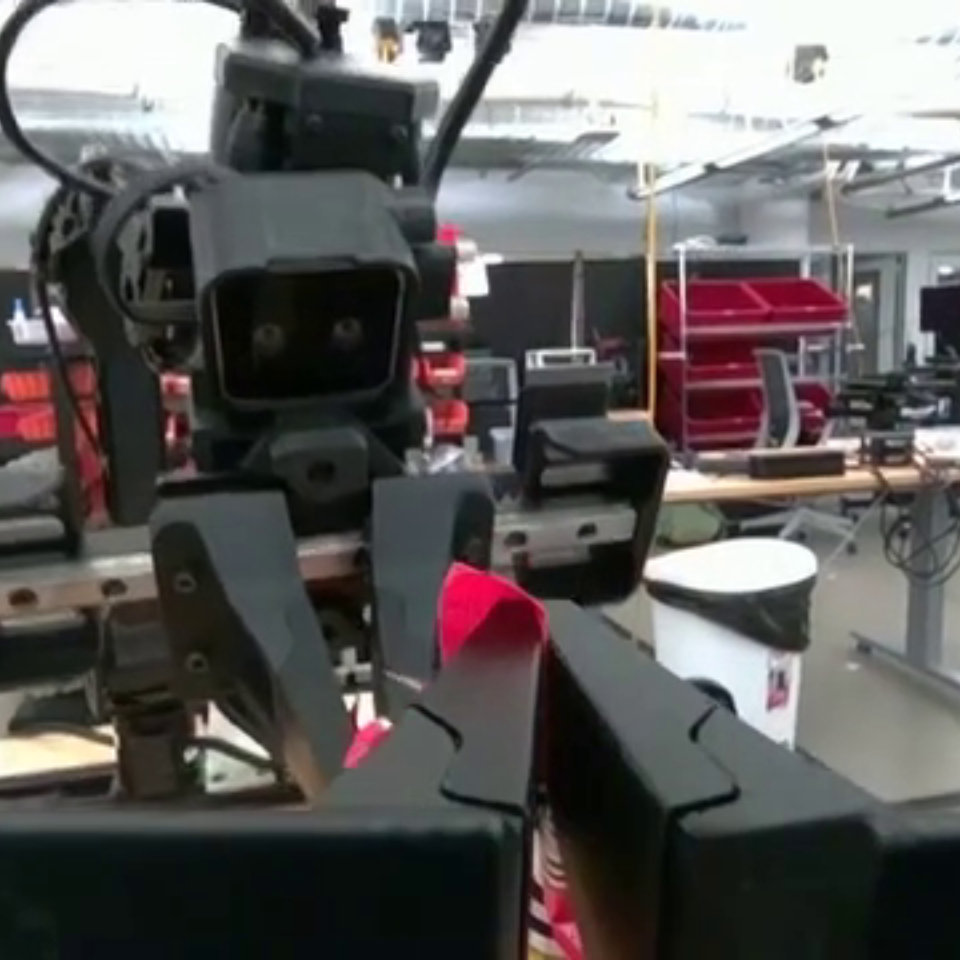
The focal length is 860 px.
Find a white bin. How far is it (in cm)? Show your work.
Position in the image: (729, 588)
Opposite edges: (655, 627), (806, 645)
Apparent size = √((806 - 655)² + (645 - 627)²) = 152 px
Physical size ≈ 37.4 cm
Distance = focal length × physical size / apparent size = 860 × 37.4 / 152 = 211.6 cm
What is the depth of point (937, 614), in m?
2.794
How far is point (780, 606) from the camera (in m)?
2.071
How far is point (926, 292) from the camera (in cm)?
506.8
